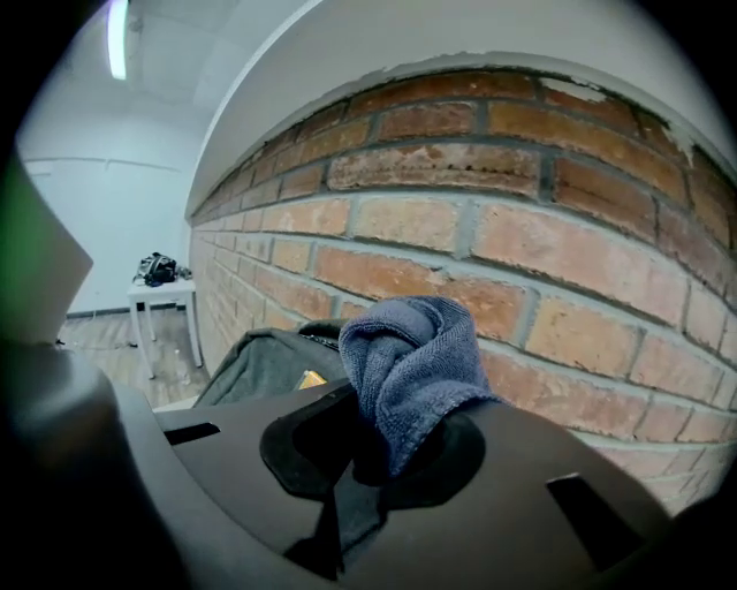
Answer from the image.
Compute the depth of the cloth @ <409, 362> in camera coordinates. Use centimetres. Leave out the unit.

8.0

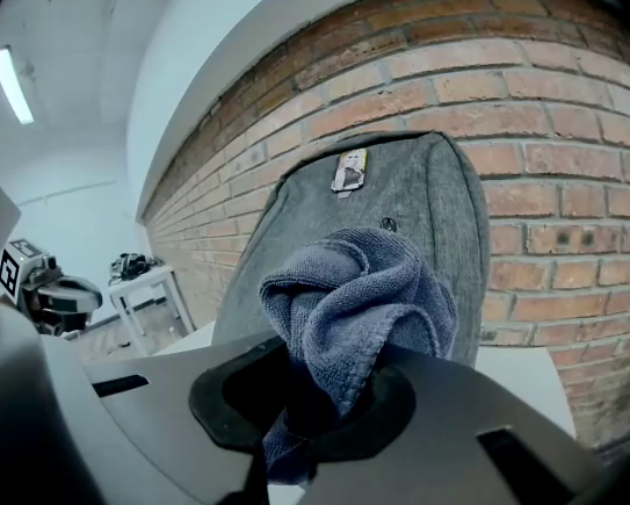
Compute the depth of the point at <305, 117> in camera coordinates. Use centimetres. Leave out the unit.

30.0

